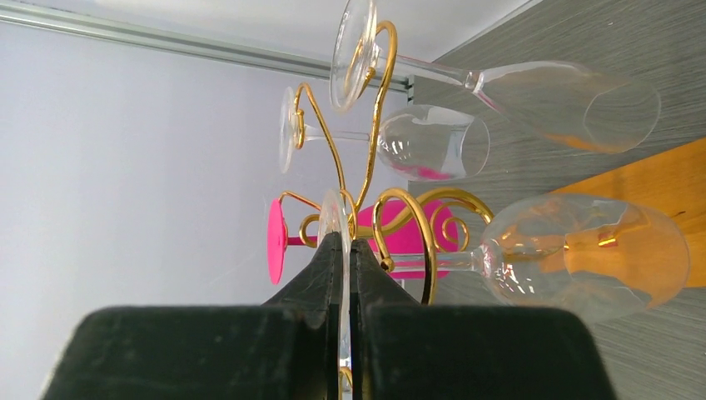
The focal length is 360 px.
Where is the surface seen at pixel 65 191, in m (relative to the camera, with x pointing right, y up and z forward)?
(-0.506, 0.017, 0.622)

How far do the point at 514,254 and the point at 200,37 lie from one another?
697 mm

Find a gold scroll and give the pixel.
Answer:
(415, 213)

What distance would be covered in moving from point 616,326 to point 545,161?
0.676 ft

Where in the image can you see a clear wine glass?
(583, 258)

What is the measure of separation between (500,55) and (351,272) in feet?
1.824

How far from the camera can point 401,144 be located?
312 mm

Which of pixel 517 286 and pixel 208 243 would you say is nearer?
pixel 517 286

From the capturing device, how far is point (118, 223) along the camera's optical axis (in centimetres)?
65.4

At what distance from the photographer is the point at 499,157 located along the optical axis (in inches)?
21.36

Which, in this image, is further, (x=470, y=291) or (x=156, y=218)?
(x=156, y=218)

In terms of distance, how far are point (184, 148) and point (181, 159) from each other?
0.022 meters

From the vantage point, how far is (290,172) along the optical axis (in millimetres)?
774

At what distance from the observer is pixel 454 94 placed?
2.139 ft

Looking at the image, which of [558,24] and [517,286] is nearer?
[517,286]

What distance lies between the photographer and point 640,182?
340 millimetres

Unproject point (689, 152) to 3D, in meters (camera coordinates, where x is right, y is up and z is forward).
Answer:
(0.287, 0.041, 0.306)

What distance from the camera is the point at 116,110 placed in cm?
64.9

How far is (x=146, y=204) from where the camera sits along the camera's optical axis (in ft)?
2.199
